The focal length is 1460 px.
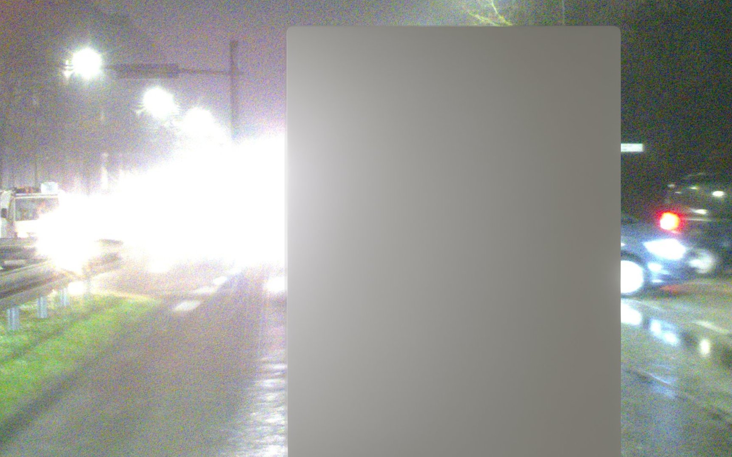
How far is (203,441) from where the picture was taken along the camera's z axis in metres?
9.28

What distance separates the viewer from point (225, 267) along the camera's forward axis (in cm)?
4200

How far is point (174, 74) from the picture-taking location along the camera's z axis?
149 ft

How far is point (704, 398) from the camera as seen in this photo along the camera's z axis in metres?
11.5

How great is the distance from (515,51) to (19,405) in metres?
47.1

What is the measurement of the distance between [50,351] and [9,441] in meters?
3.39

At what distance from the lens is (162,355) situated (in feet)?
45.9

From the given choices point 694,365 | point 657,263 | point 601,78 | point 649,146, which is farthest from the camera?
point 601,78

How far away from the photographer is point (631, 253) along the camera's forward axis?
68.9 feet

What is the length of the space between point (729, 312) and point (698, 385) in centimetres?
695

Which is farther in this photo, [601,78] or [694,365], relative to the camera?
[601,78]

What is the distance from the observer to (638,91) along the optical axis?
52371 millimetres

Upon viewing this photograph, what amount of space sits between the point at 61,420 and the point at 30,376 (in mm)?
1049

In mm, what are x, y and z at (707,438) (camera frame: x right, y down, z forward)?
(2240, 1369, 9577)

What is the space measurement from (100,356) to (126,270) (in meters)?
4.42

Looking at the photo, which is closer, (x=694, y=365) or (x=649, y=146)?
(x=694, y=365)

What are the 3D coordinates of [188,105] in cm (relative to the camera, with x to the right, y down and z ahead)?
(-512, -353, 4188)

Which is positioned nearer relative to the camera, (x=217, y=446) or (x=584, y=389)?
(x=217, y=446)

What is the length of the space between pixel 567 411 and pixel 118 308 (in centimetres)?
765

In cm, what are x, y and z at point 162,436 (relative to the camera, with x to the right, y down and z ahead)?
(-134, 136, 960)

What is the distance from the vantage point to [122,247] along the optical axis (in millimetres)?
18618

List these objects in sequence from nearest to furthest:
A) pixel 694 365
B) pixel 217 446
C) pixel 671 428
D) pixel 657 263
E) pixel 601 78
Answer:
1. pixel 217 446
2. pixel 671 428
3. pixel 694 365
4. pixel 657 263
5. pixel 601 78

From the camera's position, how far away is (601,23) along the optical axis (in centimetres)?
5875
